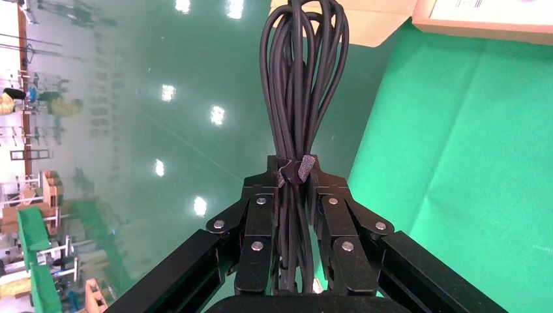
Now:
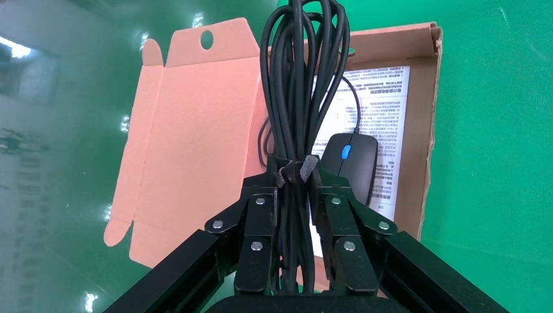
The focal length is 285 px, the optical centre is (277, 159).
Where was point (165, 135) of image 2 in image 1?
out of view
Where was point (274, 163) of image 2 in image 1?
on the gripper
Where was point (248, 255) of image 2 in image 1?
on the gripper
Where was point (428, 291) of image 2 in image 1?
on the gripper
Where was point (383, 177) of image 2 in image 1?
out of view
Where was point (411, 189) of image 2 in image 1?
out of view
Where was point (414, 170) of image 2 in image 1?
out of view
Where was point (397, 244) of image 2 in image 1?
on the gripper
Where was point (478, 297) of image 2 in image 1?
on the gripper
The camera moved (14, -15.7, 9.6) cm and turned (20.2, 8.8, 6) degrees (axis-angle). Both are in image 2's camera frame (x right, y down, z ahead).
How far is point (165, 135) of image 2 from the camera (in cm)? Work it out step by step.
Same point in image 1: out of view, so can't triangulate
Depth by eye ≈ 43.0 cm
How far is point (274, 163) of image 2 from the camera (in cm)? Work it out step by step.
Same point in image 1: it moves with the camera, so can't triangulate
Depth by eye ≈ 15.3 cm
